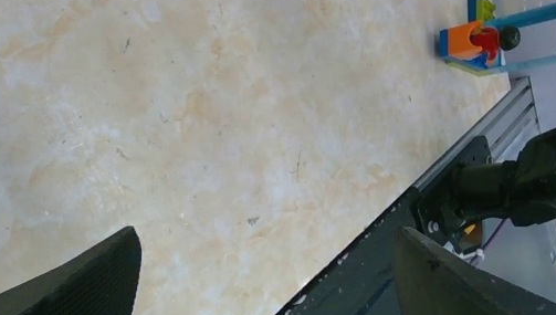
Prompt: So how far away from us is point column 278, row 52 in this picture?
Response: 15.7 in

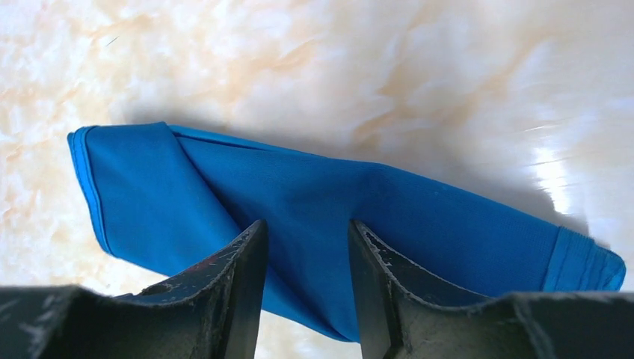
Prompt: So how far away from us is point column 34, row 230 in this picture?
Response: 11.1 in

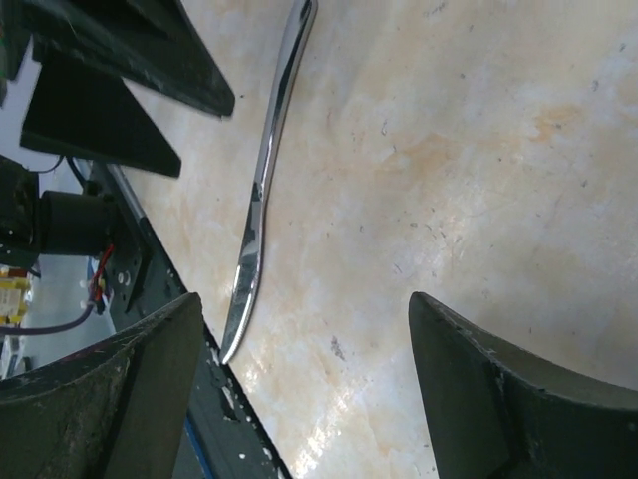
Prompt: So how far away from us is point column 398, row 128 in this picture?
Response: 7.4 in

